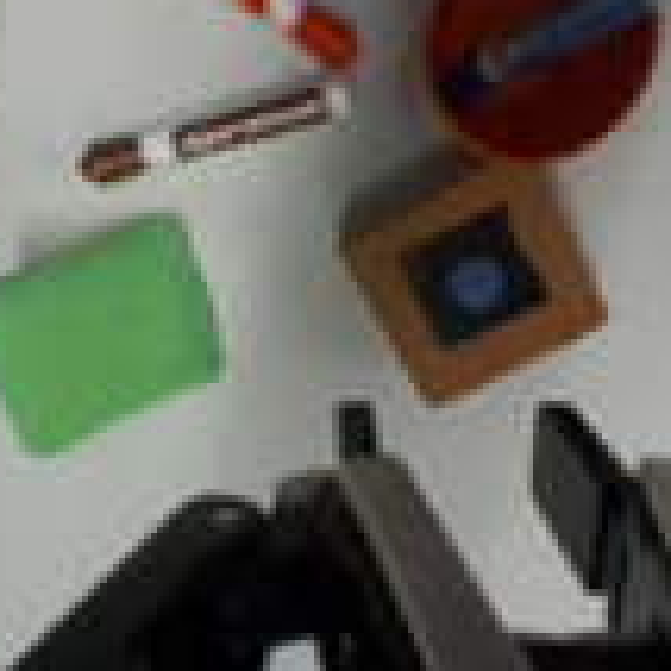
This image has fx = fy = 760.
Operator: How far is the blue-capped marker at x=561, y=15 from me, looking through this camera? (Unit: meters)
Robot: 0.267 m
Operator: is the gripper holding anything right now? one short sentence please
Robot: no, the gripper's jaws are open and empty.
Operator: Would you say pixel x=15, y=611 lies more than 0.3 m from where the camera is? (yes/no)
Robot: yes
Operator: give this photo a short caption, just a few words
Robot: robot gripper above markers and blocks
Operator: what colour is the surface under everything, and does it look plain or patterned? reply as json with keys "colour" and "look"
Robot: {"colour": "white", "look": "plain"}
